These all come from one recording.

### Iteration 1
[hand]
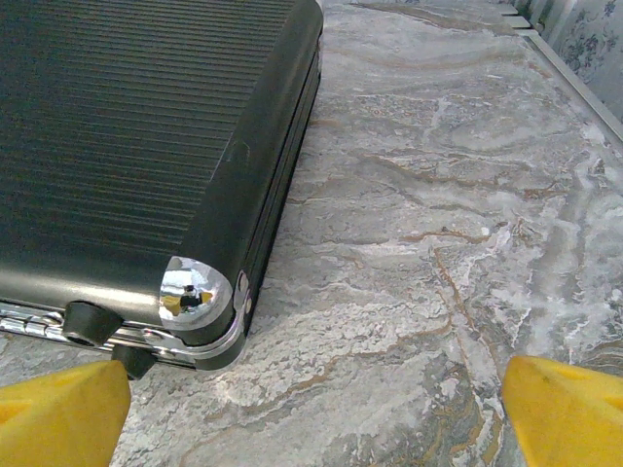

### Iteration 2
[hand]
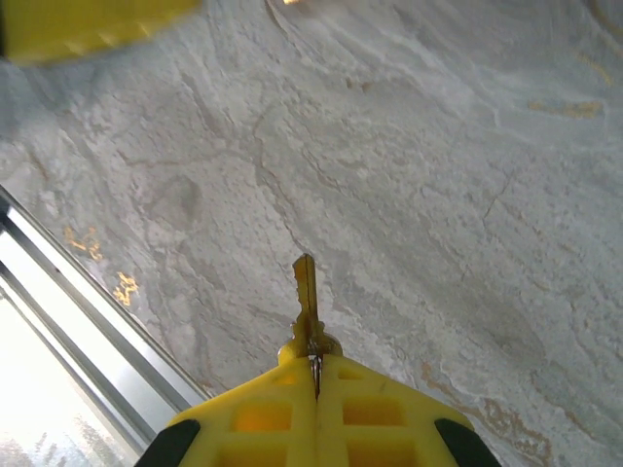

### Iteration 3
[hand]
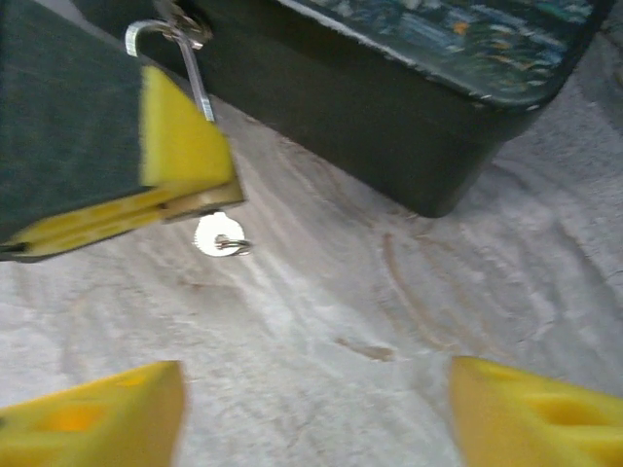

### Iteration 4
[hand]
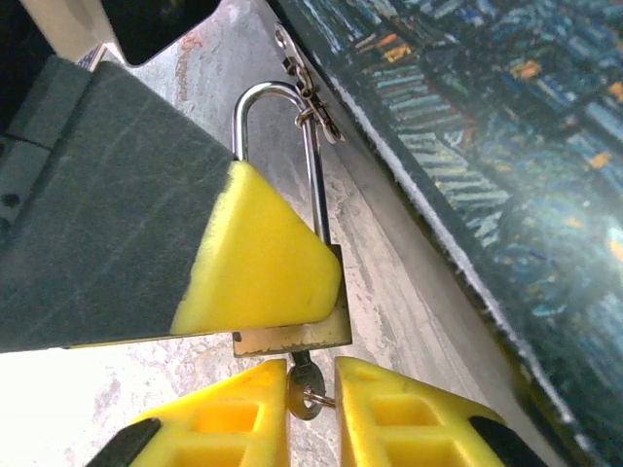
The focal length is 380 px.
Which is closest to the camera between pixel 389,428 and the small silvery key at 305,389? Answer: pixel 389,428
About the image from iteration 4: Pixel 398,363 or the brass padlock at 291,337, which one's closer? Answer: the brass padlock at 291,337
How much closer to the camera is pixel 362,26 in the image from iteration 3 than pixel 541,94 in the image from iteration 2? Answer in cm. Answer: 4.6 centimeters
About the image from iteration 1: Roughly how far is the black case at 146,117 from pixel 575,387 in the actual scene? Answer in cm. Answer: 15.2 centimeters
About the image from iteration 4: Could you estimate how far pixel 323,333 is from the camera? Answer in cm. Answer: 9.2 centimeters
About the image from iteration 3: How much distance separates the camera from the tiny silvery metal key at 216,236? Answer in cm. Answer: 17.1 centimeters
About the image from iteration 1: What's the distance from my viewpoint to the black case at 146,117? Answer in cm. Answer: 14.2 centimeters
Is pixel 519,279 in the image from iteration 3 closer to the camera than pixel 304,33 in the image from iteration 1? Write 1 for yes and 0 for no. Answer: 1
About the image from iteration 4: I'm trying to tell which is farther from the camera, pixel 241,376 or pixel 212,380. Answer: pixel 212,380
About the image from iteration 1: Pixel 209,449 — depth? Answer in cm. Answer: 13.4 centimeters
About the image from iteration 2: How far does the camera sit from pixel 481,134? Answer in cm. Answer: 14.9 centimeters
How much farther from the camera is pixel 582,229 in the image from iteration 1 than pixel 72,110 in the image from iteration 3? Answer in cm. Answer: 10.9 centimeters
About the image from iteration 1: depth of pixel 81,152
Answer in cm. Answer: 13.0 centimeters
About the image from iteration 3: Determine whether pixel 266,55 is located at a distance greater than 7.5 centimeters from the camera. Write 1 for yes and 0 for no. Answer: 1
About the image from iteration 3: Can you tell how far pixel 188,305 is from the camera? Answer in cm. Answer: 16.5 centimeters
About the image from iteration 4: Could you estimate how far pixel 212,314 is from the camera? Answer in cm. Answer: 6.7 centimeters
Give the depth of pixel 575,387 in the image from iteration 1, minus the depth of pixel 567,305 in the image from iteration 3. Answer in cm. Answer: -8.0 centimeters
